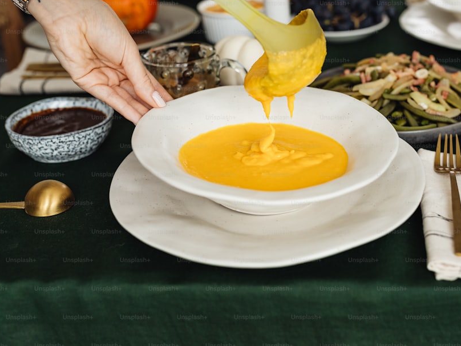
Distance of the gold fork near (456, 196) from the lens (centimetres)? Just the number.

76.8

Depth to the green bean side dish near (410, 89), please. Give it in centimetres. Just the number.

97.0

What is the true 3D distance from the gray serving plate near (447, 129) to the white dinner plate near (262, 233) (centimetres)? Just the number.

27.1

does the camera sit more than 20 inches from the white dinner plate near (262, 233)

Yep.

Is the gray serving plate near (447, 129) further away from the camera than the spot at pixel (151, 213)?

Yep.

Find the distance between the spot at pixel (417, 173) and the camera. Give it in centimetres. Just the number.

79.0

